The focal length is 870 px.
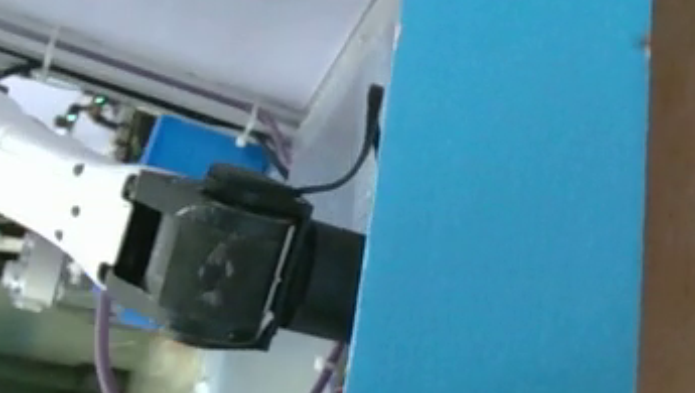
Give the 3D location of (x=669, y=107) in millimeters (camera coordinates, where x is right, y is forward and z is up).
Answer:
(121, 320, 34)

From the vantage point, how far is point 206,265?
0.424m

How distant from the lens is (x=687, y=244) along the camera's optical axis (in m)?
0.286

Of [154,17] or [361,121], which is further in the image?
[154,17]

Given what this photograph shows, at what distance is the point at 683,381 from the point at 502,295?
23.5cm

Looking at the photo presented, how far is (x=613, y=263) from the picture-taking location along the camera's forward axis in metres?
0.061

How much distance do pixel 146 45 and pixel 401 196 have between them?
772mm

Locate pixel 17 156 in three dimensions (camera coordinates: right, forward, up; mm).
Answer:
(-173, 504, 19)

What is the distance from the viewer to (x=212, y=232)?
1.387 ft

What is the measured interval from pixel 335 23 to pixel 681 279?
522 millimetres

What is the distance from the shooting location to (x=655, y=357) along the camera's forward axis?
0.931 ft

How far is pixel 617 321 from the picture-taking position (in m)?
0.059

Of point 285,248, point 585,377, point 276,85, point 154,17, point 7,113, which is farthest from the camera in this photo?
point 276,85

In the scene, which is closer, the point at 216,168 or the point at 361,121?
the point at 216,168

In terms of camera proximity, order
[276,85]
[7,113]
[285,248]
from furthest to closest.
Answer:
[276,85]
[7,113]
[285,248]

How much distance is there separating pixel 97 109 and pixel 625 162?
809 mm

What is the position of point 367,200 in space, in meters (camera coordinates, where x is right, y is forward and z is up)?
(0.016, 0.614, -0.004)

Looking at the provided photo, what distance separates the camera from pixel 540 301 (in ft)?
0.198

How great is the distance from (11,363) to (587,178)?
4443mm

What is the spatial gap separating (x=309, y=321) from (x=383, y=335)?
1.323 feet

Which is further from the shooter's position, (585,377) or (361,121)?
(361,121)

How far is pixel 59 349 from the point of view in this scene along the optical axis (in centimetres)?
418.2

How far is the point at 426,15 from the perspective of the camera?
72 millimetres
